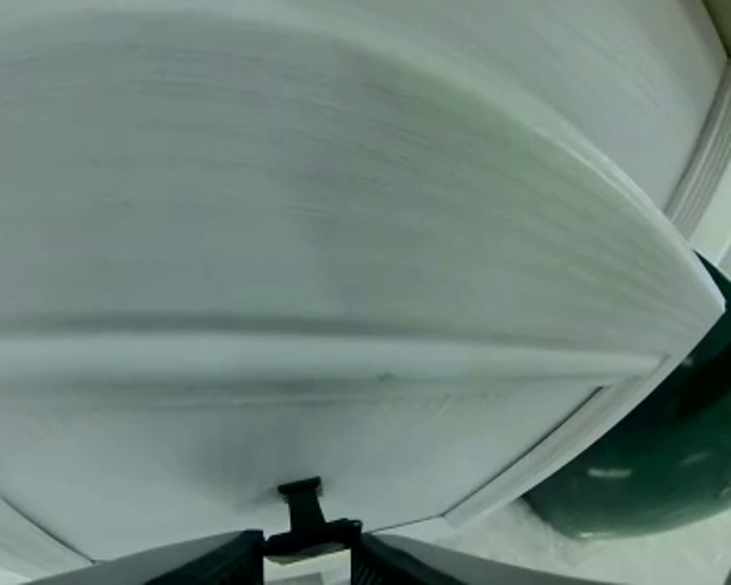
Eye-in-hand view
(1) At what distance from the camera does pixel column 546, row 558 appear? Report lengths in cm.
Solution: Roughly 58.6cm.
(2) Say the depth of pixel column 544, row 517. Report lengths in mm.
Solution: Roughly 663mm.
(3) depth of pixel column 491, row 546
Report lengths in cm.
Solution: Roughly 55.9cm.
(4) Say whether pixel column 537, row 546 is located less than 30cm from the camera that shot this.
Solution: No.
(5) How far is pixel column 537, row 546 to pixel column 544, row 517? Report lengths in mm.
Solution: Roughly 81mm.
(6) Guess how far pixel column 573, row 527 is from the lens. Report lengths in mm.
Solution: Roughly 616mm.
